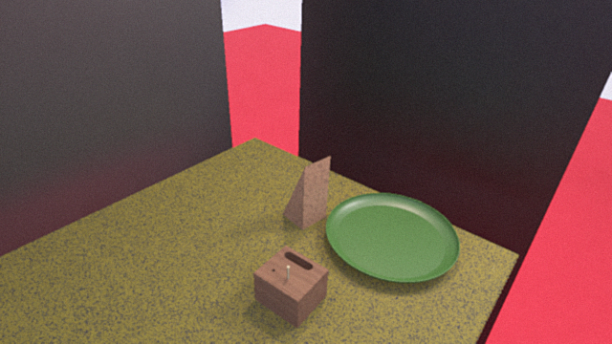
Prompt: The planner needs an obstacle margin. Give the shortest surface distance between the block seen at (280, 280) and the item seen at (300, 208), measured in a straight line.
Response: 10 cm

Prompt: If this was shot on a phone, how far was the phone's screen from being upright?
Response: 32 degrees

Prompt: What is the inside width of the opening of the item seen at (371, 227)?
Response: 22 cm

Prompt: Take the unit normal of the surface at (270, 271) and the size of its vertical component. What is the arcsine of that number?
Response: 89 degrees

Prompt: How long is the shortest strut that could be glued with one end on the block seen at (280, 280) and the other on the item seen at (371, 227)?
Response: 6 cm

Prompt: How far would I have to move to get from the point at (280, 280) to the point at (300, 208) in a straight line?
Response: 17 cm

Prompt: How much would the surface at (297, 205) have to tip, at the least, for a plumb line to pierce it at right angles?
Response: 90 degrees

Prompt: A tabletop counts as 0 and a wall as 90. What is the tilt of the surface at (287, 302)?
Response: 90 degrees

